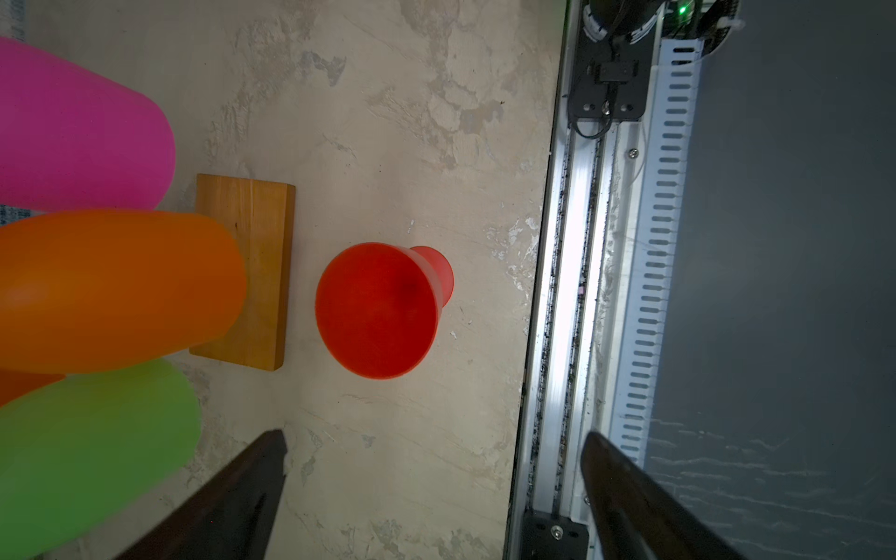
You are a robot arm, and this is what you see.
What distance is the metal rail seen at (x=567, y=271) from the robot's fingertips (metres)? 0.294 m
